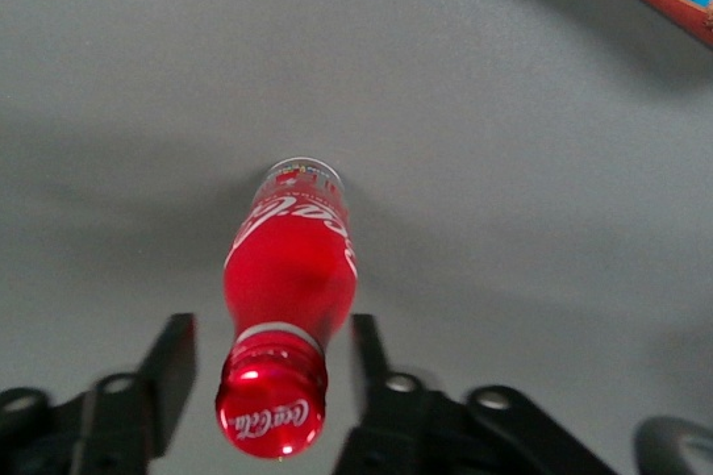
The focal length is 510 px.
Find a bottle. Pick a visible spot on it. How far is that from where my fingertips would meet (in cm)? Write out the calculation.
Where the fingertips would meet: pixel (266, 339), depth ~ 15.5 cm
Bottle: pixel (290, 266), depth ~ 17.4 cm
Ahead = object depth - fingertip depth = 17.4 - 15.5 = 1.9 cm
Right of the fingertips ~ 0.7 cm
Down from the fingertips ~ -1.8 cm
Straight-line distance = sqrt(ahead**2 + right**2 + down**2) = sqrt(1.9**2 + 0.7**2 + (-1.8)**2) = 2.7 cm
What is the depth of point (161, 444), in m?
0.121
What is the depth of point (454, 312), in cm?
31.9
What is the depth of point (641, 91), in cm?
28.6
